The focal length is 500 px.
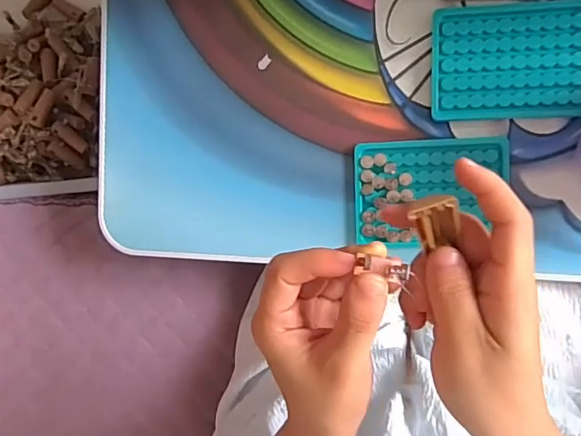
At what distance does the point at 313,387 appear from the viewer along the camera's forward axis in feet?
0.802

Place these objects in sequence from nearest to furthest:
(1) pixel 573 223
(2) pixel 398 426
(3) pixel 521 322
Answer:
(3) pixel 521 322 < (2) pixel 398 426 < (1) pixel 573 223

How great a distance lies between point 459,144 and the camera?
0.451 m

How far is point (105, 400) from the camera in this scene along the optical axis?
1.855ft

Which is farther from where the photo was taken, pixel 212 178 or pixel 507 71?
pixel 212 178

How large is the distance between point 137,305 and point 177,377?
9.3 centimetres

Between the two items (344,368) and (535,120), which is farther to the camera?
(535,120)

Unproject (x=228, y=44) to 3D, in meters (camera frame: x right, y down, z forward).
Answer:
(-0.059, -0.164, 0.478)

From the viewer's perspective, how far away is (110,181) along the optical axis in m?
0.496

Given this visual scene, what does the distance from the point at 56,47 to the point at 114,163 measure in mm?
269

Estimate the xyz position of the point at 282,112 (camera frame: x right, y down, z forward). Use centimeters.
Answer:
(-0.8, -10.0, 48.2)

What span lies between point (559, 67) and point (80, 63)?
1.826ft

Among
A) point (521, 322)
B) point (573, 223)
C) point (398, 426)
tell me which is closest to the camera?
point (521, 322)

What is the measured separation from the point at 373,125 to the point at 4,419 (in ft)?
1.737

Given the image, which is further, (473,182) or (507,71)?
(507,71)

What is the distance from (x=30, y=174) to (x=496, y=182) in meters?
0.633

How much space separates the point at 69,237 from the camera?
0.597m

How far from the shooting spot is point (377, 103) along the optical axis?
0.464m

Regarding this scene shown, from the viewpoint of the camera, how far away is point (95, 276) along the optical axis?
574 millimetres

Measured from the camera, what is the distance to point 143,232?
49.8 cm

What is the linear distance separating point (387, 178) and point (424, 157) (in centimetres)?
3.7

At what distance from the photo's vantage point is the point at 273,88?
1.575 feet

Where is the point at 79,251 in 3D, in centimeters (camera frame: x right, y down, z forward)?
(-25.0, 4.0, 58.5)
